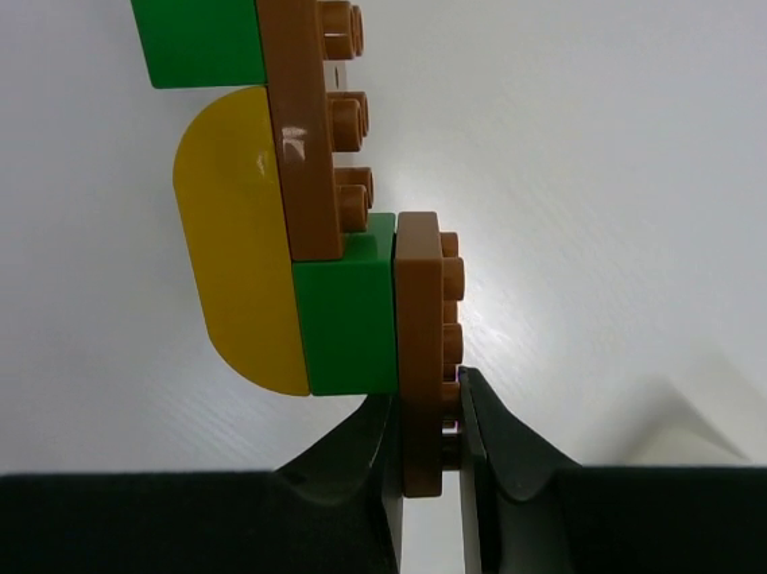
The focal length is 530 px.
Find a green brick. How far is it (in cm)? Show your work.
Position in the image: (345, 305)
Endpoints: (299, 305), (393, 303)
Apparent size = sqrt((393 - 299)^2 + (305 - 303)^2) = 94 px
Actual size ≈ 1.9 cm
Depth = focal length * actual size / apparent size = 530 * 1.9 / 94 = 10.7 cm
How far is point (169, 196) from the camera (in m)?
0.214
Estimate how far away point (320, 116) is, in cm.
9.2
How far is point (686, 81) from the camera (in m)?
0.244
